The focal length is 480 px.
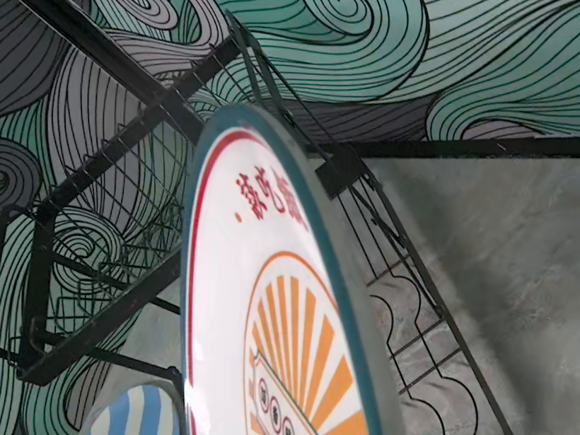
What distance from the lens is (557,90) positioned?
46.4 cm

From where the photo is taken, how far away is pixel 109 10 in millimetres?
766

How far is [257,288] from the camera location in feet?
0.577

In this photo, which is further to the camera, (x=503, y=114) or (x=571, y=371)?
(x=503, y=114)

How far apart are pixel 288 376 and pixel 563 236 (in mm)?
391

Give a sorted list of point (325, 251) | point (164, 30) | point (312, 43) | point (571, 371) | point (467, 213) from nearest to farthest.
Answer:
point (325, 251) → point (571, 371) → point (467, 213) → point (312, 43) → point (164, 30)

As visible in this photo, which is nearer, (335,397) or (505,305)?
(335,397)

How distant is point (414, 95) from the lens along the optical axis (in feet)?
1.908

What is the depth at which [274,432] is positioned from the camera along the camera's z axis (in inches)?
6.75

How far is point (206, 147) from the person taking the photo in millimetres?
189

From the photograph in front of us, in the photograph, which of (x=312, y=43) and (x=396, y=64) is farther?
(x=312, y=43)

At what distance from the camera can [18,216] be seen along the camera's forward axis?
2.536ft

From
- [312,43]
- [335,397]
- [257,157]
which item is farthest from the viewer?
[312,43]

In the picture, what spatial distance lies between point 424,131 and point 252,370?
1.654 feet

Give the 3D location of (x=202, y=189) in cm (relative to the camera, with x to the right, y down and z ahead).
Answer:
(-3.1, -0.9, 19.7)

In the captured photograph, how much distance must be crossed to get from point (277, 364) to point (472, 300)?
35.7 cm

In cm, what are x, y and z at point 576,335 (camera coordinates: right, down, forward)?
(25.8, 9.8, 37.9)

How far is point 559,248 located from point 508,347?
10.9 cm

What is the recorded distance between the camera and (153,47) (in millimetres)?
791

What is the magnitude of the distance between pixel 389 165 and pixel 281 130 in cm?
54.3

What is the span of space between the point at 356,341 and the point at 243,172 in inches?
3.98

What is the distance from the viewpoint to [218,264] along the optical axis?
202mm

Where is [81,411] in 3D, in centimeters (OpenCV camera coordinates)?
(-31.8, 29.1, 83.1)
